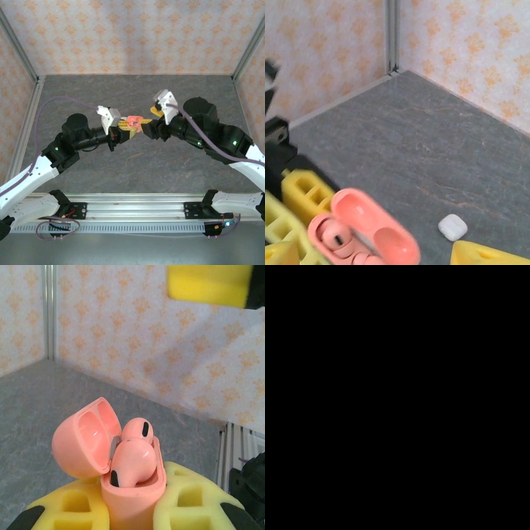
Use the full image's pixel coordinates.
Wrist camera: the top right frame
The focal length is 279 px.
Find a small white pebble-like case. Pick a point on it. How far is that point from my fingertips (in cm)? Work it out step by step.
Where the fingertips would meet: at (375, 254), depth ≈ 9.3 cm
Small white pebble-like case: at (452, 226), depth ≈ 50.7 cm
Ahead = object depth - fingertip depth = 50.7 - 9.3 = 41.4 cm
Right of the fingertips ≈ 14.3 cm
Down from the fingertips ≈ 10.6 cm
Total distance = √(ahead² + right² + down²) = √(41.4² + 14.3² + 10.6²) = 45.1 cm
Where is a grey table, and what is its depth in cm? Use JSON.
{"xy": [485, 166], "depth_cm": 62.6}
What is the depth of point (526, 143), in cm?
66.9
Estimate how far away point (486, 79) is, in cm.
71.7
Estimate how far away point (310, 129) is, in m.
0.75
